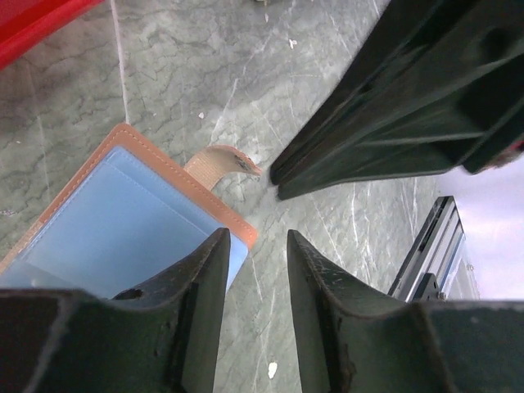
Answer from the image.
Estimate the left/right move needed to align the gripper with the card holder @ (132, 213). A rough figure will do. Reply in plain English.
Lining my fingers up with the card holder takes a sideways move of 6 cm to the left.
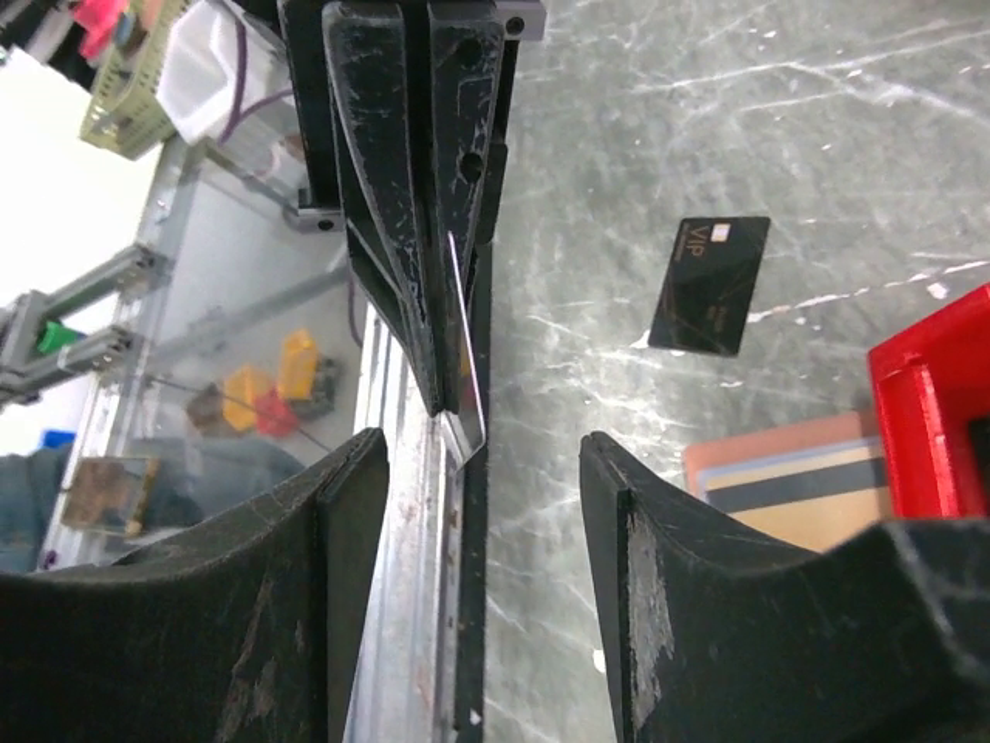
Estimate the left/right move needed to align the gripper with the black VIP card. A rough figure will do. Reply in plain English.
Lining my fingers up with the black VIP card takes a sideways move of 12 cm to the right.
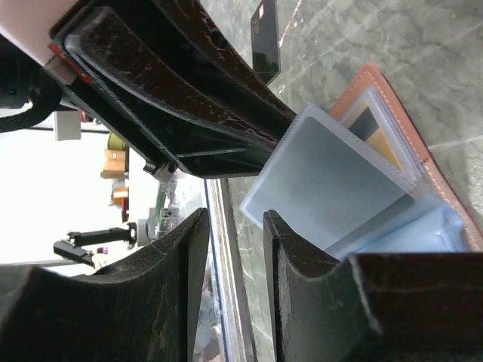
Estimate the left/right move needed to align the gripper with the black VIP card @ (266, 52). A rough figure will do. Reply in plain English.
Lining my fingers up with the black VIP card @ (266, 52) takes a sideways move of 2 cm to the right.
